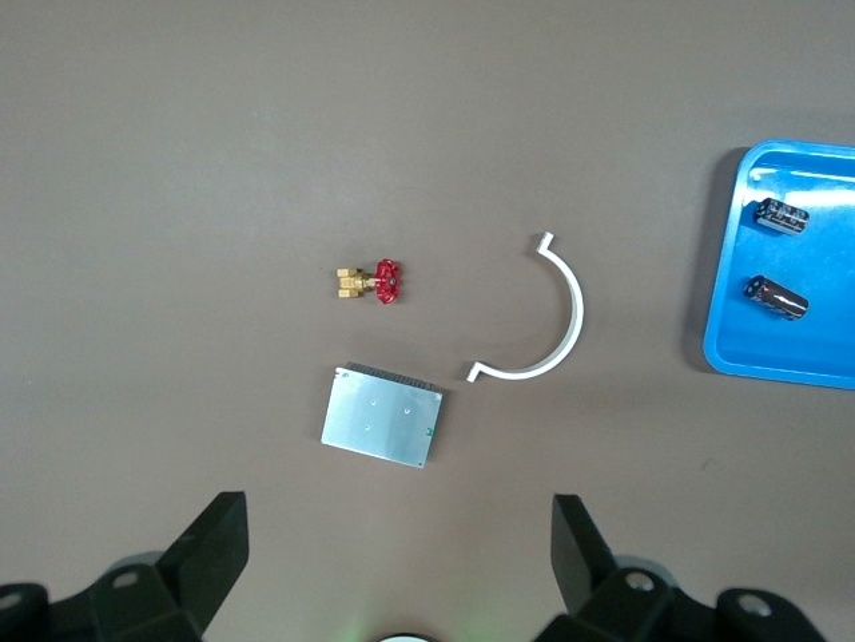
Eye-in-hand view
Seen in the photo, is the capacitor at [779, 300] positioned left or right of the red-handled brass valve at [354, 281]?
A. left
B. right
B. right
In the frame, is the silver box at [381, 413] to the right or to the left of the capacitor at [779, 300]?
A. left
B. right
A. left
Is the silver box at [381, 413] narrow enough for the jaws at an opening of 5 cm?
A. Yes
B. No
B. No
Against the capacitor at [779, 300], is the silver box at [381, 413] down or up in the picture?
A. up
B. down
B. down
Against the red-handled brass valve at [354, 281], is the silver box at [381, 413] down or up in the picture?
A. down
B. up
A. down
